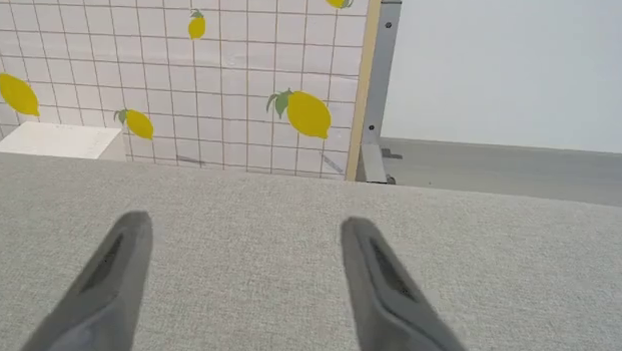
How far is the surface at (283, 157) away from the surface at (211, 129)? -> 150 mm
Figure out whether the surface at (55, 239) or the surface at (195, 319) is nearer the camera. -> The surface at (195, 319)
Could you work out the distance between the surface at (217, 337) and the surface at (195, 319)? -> 18 mm
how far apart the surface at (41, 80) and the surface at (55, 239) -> 729 mm
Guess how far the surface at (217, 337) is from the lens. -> 255 mm
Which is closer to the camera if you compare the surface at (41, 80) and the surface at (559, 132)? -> The surface at (41, 80)
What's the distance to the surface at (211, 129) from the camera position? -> 942 mm
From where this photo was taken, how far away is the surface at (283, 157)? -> 962 mm
